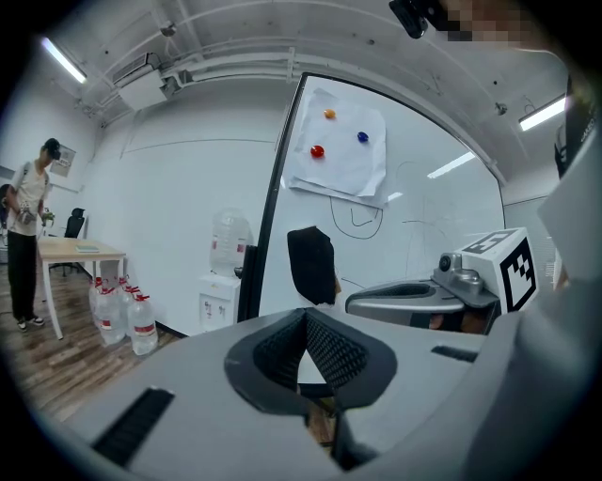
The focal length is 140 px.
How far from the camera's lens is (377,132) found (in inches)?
11.46

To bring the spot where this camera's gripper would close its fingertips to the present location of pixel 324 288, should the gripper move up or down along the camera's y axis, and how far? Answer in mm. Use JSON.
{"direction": "down", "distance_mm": 26}

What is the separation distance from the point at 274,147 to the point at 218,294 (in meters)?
1.37

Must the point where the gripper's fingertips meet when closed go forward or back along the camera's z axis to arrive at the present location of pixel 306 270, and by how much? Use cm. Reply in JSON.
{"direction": "forward", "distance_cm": 11.3}

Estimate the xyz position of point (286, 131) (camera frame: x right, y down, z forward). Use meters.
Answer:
(-0.036, -0.249, 0.281)

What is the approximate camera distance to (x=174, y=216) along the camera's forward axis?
109.6 centimetres

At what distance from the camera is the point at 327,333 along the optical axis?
0.08 m

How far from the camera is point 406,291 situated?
136 millimetres

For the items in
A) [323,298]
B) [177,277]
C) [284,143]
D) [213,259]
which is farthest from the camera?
[177,277]

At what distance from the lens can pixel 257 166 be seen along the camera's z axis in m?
1.19

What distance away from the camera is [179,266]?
3.437ft

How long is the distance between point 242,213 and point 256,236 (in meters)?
0.21

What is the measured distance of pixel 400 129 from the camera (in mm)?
309

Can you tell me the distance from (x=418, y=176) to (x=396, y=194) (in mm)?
112

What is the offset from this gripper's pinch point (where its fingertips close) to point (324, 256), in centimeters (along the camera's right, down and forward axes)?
(2.7, -2.5, 11.2)

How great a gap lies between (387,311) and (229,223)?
105.7cm

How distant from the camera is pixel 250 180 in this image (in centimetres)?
116.9

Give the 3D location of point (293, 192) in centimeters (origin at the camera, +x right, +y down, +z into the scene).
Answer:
(-1.6, -9.4, 27.3)

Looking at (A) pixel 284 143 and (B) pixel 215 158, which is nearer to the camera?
(A) pixel 284 143

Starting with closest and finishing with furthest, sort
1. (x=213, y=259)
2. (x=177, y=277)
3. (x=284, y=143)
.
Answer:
(x=284, y=143) → (x=213, y=259) → (x=177, y=277)

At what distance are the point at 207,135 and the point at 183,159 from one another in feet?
1.21

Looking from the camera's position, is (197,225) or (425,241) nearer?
(425,241)

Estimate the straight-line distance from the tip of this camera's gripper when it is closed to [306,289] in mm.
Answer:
115

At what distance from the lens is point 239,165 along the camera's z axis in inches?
46.53

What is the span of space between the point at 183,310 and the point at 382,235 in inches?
63.19

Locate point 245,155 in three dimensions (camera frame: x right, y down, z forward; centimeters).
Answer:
(-54.0, -81.0, 119.9)
